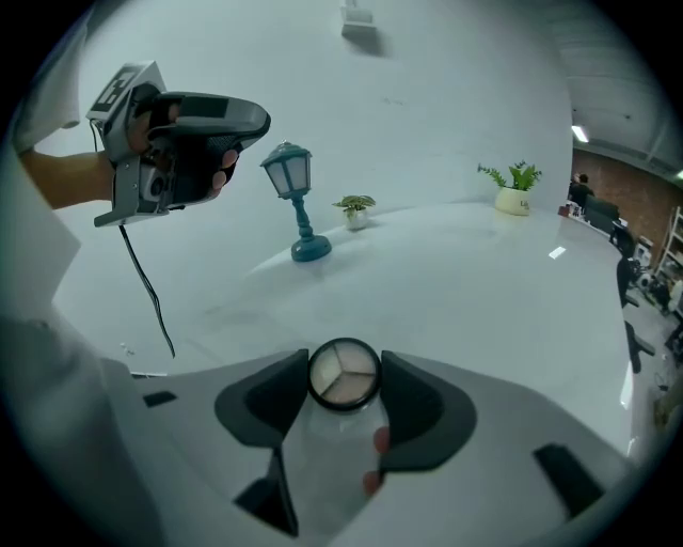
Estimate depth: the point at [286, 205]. 0.41m.
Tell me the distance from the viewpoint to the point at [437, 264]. 0.21m.
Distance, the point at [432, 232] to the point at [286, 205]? 0.37m.
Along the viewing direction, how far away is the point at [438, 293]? 0.16m.
